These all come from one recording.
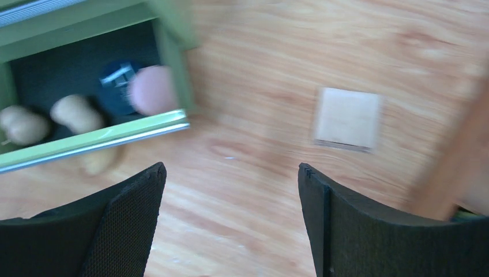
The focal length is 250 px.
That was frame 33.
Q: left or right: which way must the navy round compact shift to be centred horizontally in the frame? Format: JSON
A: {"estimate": "right"}
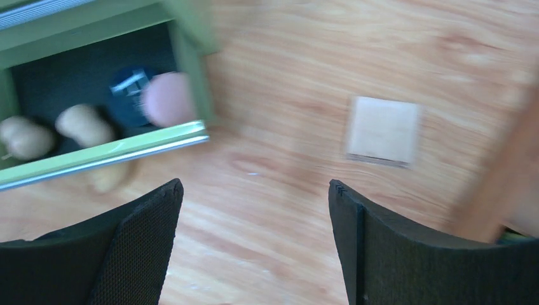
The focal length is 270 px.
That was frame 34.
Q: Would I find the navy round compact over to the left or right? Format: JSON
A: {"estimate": "left"}
